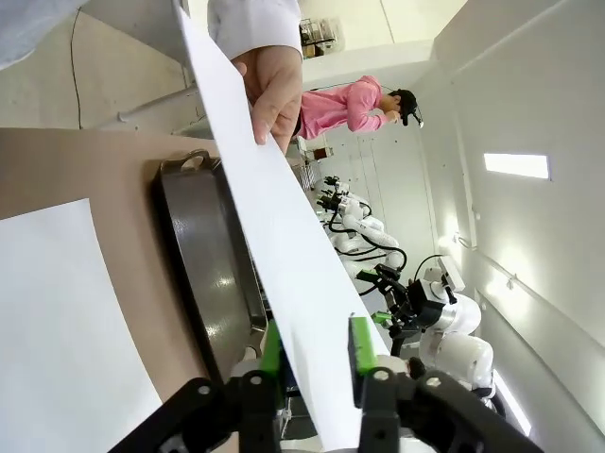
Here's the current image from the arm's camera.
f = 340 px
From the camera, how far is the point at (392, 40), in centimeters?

415.9 centimeters

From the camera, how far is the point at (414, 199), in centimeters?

474.7 centimeters

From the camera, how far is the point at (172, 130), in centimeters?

220.1 centimeters

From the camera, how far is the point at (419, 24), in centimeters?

398.0 centimeters

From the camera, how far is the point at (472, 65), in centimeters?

255.2 centimeters

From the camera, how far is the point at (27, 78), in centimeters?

102.0 centimeters

